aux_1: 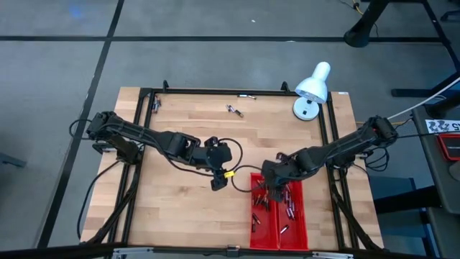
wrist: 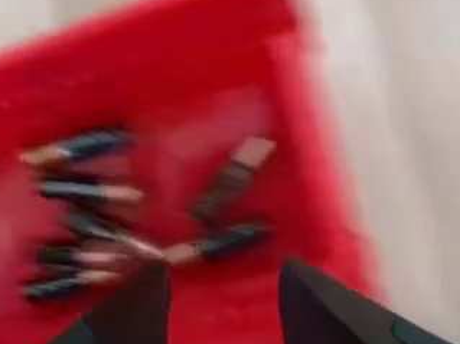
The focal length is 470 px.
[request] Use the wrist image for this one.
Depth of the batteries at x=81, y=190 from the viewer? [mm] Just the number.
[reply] 215
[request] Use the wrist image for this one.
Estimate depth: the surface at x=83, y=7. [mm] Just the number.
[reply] 227
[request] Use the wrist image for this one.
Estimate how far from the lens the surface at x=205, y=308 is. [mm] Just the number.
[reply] 217
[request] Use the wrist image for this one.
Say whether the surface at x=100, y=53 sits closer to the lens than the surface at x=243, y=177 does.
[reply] yep
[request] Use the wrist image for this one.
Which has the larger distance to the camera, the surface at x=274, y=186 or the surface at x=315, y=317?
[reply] surface at x=274, y=186
